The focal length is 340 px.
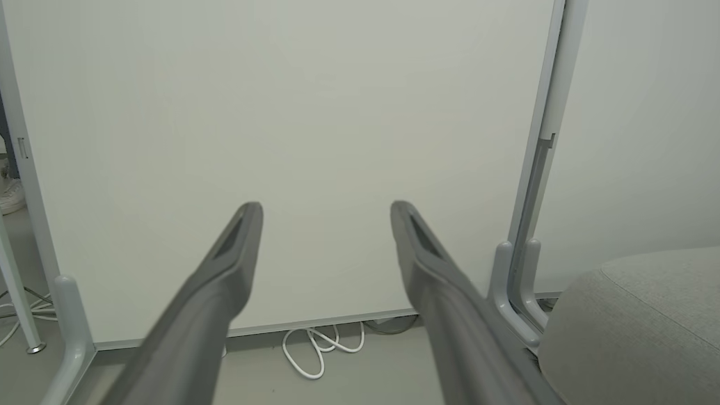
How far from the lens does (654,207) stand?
3.086 feet

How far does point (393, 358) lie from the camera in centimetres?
81.2

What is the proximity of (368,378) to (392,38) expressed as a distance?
698mm

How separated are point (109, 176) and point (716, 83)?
1.379m

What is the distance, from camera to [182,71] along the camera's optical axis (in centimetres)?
54.5

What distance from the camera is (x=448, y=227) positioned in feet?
2.616

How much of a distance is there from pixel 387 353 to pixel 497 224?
1.318 feet

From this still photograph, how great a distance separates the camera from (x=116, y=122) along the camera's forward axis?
546 mm

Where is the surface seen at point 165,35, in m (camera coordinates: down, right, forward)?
(-0.274, -0.318, 0.521)

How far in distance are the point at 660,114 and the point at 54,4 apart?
49.37 inches

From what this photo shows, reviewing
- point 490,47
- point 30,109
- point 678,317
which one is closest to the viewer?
point 678,317

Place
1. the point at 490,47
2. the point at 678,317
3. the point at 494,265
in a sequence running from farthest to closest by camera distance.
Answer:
1. the point at 494,265
2. the point at 490,47
3. the point at 678,317

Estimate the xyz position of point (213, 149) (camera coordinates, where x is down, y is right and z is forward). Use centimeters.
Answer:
(-9.7, -26.8, 60.4)

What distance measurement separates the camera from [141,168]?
58.4 cm

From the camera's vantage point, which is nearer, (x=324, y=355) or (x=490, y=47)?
(x=490, y=47)

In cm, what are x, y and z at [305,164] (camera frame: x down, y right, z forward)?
(-7.4, -10.5, 65.9)

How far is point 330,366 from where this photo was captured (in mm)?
778

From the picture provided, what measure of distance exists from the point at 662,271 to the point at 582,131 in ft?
1.235

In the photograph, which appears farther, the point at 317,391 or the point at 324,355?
the point at 324,355

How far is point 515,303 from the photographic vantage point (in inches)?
36.79

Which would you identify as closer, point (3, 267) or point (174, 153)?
point (174, 153)

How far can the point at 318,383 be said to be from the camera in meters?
0.735

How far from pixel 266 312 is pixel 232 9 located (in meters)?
0.610
